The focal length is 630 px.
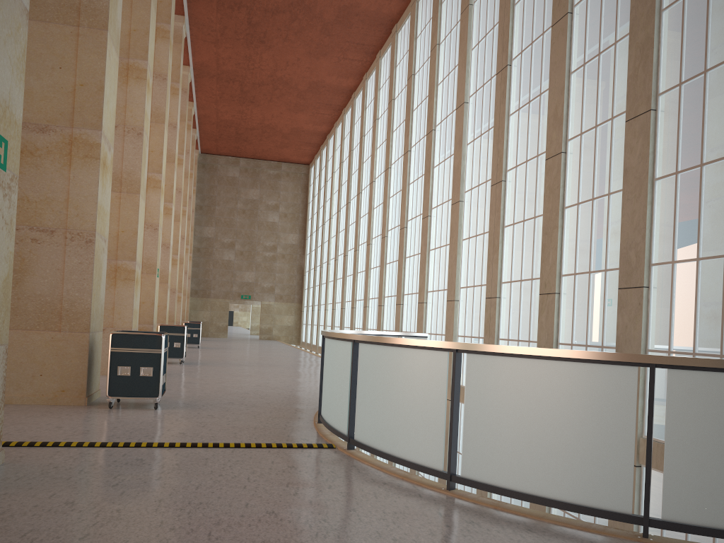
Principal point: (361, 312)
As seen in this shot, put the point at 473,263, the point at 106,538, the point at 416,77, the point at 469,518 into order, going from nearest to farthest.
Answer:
the point at 106,538
the point at 469,518
the point at 473,263
the point at 416,77

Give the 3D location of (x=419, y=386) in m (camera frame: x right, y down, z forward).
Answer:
(0.73, 0.93, 7.91)

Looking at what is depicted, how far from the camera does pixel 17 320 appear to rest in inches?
489

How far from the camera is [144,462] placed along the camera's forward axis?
8.06 meters

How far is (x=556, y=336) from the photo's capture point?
1543 cm

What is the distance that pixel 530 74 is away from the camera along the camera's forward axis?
17589 mm

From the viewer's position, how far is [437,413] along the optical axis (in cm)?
762

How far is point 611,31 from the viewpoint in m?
14.0

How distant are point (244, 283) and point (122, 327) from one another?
1625 inches

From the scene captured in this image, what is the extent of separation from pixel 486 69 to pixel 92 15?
1261 centimetres

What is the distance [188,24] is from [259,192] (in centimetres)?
2775

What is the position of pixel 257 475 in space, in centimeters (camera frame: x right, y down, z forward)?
(-129, 201, 770)

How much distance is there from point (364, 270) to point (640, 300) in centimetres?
2479

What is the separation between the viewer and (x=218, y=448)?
916 centimetres

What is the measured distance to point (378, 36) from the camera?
33.4 metres

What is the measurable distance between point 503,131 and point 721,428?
14.6 metres

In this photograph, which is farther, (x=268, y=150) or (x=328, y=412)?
(x=268, y=150)

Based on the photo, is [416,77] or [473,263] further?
[416,77]

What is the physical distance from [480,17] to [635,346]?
14.1 metres

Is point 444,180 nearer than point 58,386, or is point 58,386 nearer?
point 58,386

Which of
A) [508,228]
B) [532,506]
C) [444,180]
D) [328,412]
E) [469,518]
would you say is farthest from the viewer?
[444,180]

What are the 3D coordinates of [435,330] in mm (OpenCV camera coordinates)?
(2825, 696, 24153)

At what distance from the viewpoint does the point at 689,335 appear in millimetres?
11210
